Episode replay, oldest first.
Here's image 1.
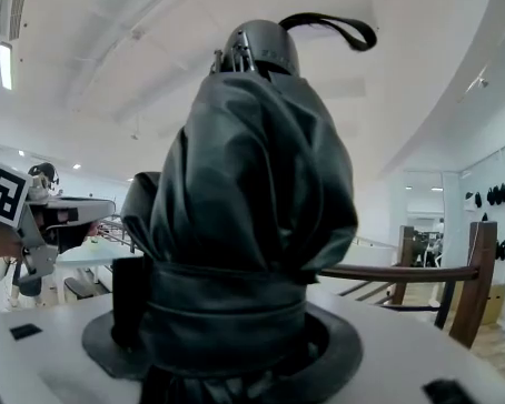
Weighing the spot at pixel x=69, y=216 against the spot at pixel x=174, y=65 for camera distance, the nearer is the spot at pixel x=69, y=216.
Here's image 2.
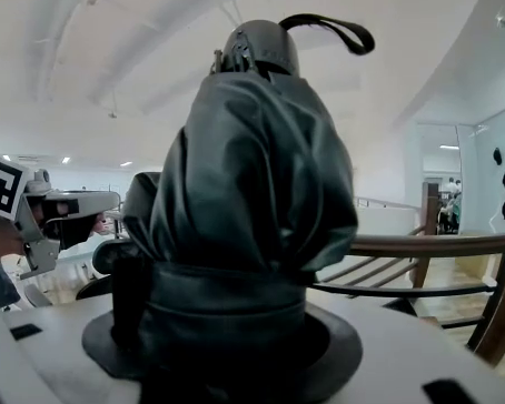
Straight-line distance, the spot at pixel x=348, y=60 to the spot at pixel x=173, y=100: 3.8 meters.
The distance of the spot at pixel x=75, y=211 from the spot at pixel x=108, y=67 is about 3.5 meters.
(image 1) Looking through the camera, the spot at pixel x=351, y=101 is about 2.8 meters away.
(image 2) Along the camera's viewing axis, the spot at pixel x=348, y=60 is 2.4 meters out.
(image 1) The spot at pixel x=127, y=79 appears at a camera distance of 1.9 meters.
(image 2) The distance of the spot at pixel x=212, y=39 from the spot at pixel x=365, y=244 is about 3.1 meters.
